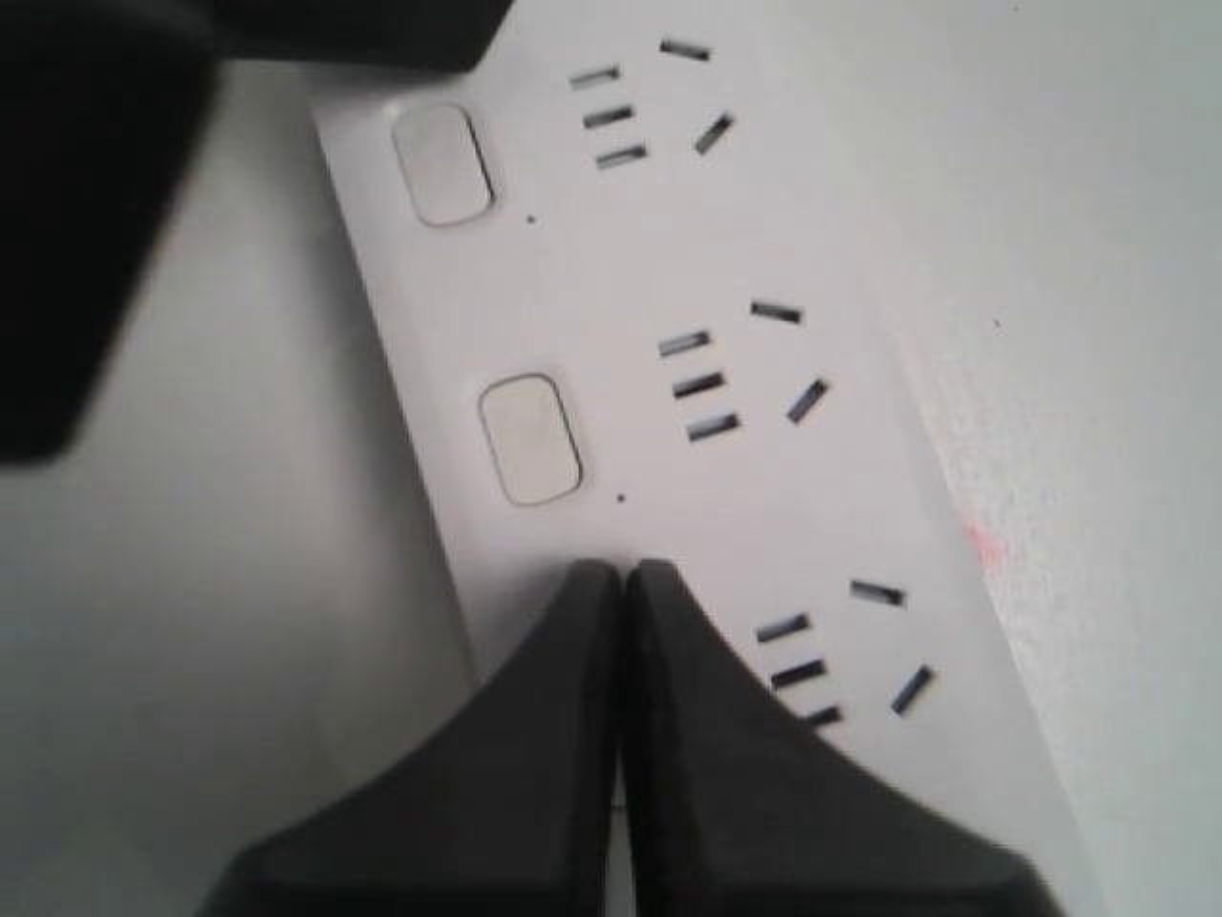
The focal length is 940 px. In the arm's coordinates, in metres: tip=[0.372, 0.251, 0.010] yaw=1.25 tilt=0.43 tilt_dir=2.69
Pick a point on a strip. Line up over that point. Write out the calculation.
Strip: pixel (764, 497)
Where the gripper would land: (605, 648)
Gap right in the picture ≈ 0.019 m
Gap up in the picture ≈ 0.024 m
Picture right, in the arm's axes = (cos(yaw), sin(yaw)) = (cos(1.25), sin(1.25)) = (0.315, 0.949)
Picture up, in the arm's axes = (-sin(yaw), cos(yaw)) = (-0.949, 0.315)
Move = gap right × picture right + gap up × picture up = 0.019 × (0.315, 0.949) + 0.024 × (-0.949, 0.315) = (-0.017, 0.026) m
Goal = tip + move = (0.372, 0.251) + (-0.017, 0.026) = (0.355, 0.277) m
Distance to move = √((-0.017)² + 0.026²) = 0.031 m
Lined up before moving (within 0.02 m)? 0.031 ≥ 0.02, so no
